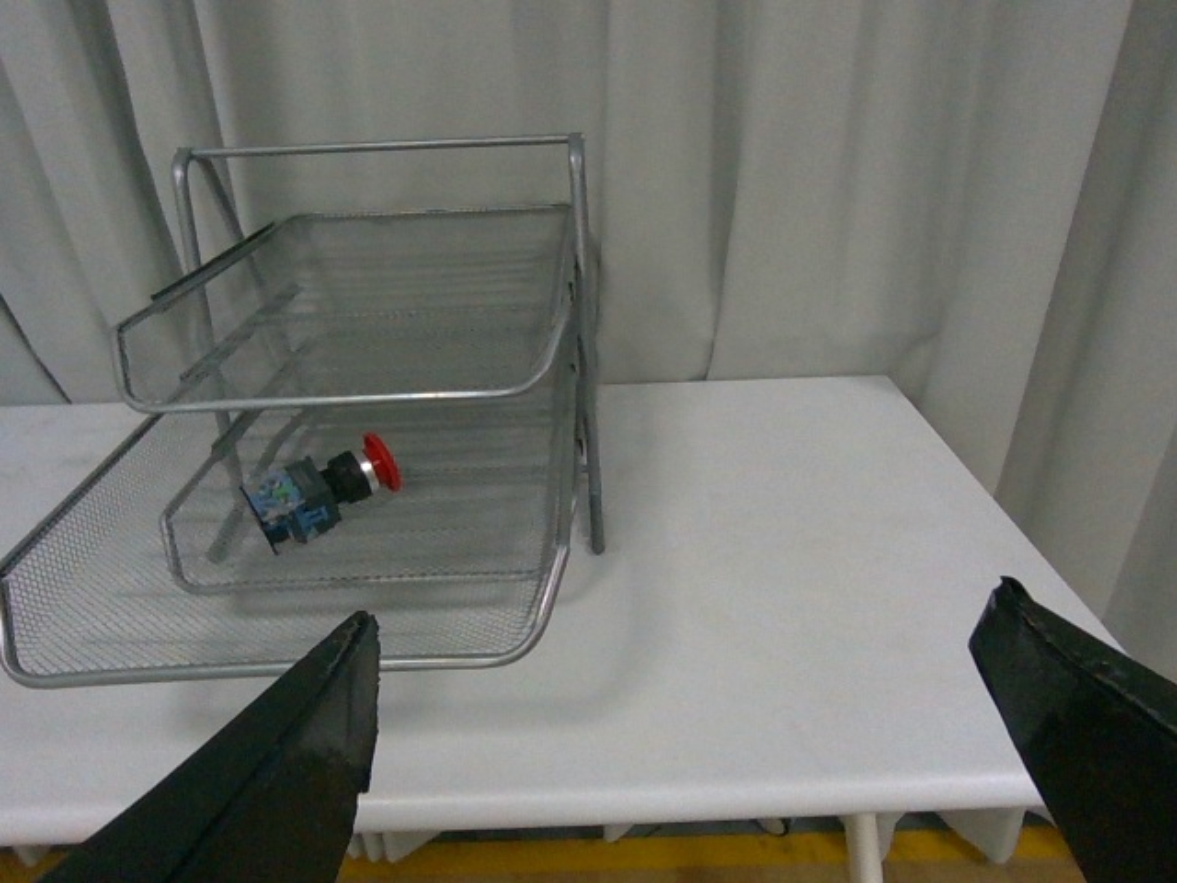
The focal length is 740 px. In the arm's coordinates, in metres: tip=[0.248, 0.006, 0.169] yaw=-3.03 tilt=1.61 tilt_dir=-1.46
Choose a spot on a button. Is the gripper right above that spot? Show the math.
Button: at (320, 486)
Where the gripper would land: below the picture
Gap right in the picture ≈ -0.159 m
Gap up in the picture ≈ 0.263 m
Picture right, in the arm's axes = (cos(yaw), sin(yaw)) = (cos(-3.03), sin(-3.03)) = (-0.994, -0.111)
Picture up, in the arm's axes = (-sin(yaw), cos(yaw)) = (0.111, -0.994)
Move = gap right · picture right + gap up · picture up = -0.159 · (-0.994, -0.111) + 0.263 · (0.111, -0.994) = (0.187, -0.244) m
Target = tip + move = (0.248, 0.006) + (0.187, -0.244) = (0.435, -0.238) m
Length of the move = √(0.187² + (-0.244)²) = 0.307 m
Lined up (within 0.02 m)? 0.307 ≥ 0.02, so no
